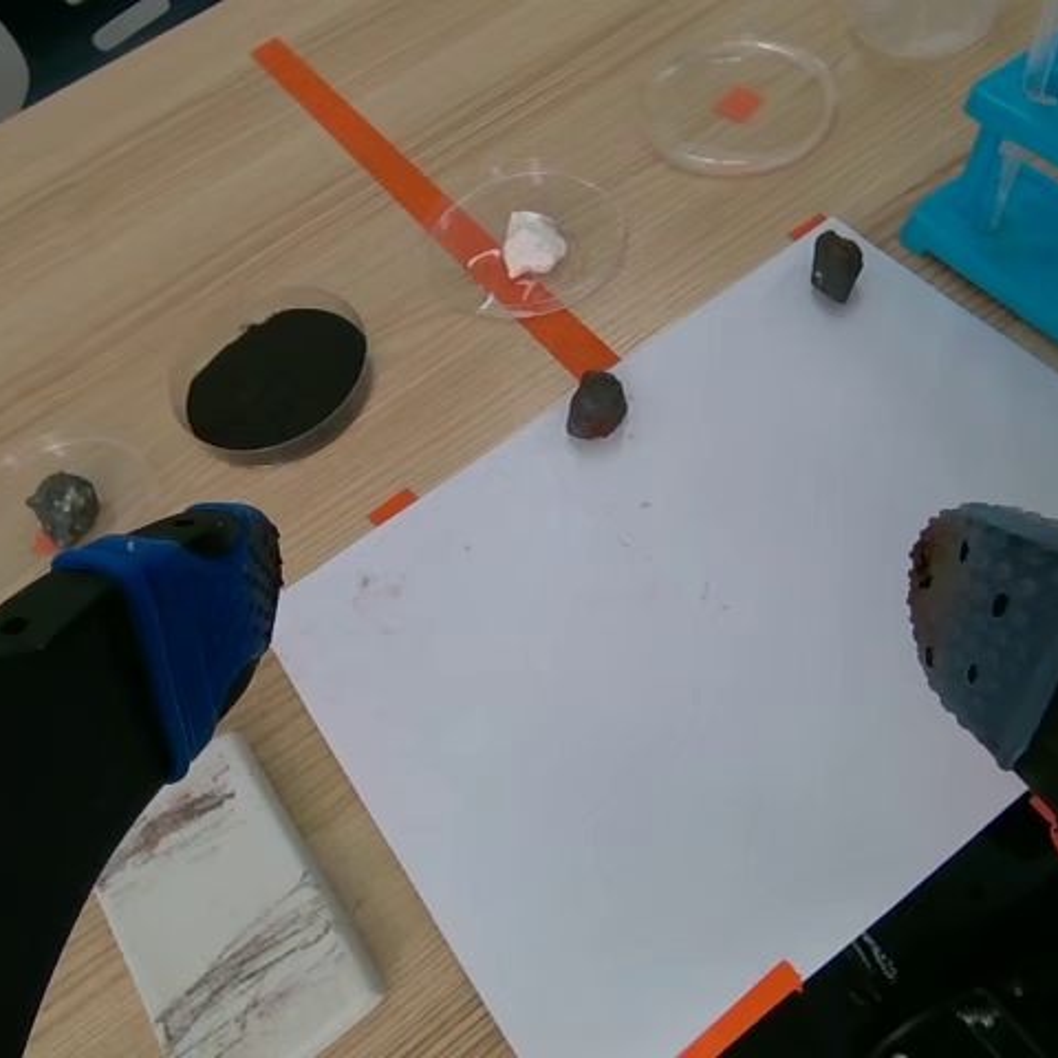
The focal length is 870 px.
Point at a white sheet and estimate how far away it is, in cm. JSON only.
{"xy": [688, 642], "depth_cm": 29.6}
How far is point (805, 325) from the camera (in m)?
0.353
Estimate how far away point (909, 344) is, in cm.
34.0
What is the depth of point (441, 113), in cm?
45.3
